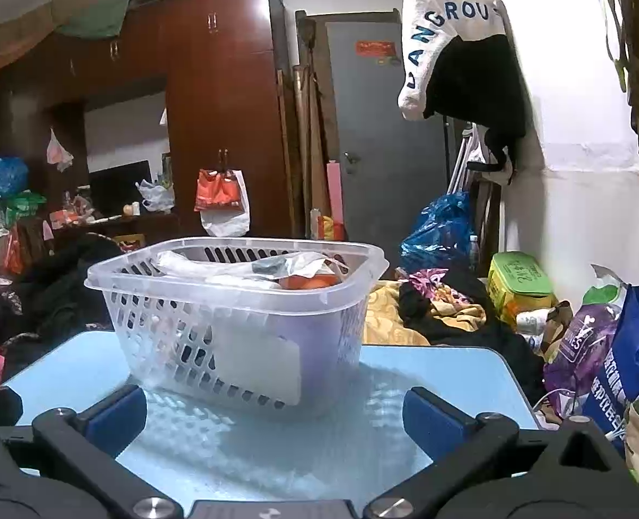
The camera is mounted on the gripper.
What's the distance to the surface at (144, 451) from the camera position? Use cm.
28.9
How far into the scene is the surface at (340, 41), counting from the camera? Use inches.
100.2
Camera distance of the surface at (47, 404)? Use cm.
34.2
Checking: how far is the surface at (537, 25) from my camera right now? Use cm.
98.7
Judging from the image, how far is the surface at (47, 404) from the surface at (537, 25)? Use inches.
58.3
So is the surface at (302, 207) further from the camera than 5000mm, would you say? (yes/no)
no
